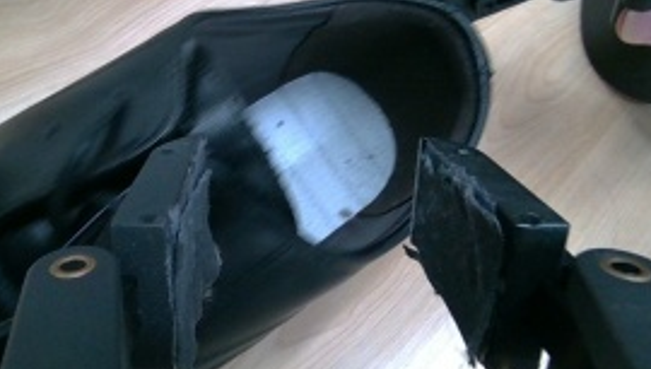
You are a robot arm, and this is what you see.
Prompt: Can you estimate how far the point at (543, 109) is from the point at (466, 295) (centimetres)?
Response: Estimated: 25.9 cm.

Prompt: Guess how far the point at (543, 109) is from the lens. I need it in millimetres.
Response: I'd say 318 mm.

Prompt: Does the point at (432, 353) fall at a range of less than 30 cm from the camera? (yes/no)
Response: yes

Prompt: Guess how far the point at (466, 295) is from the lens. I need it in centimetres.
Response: Its depth is about 8.8 cm.

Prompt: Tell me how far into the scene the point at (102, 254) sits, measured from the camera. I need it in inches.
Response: Around 2.8 in.

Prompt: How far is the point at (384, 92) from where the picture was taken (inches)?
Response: Close to 6.8 in.

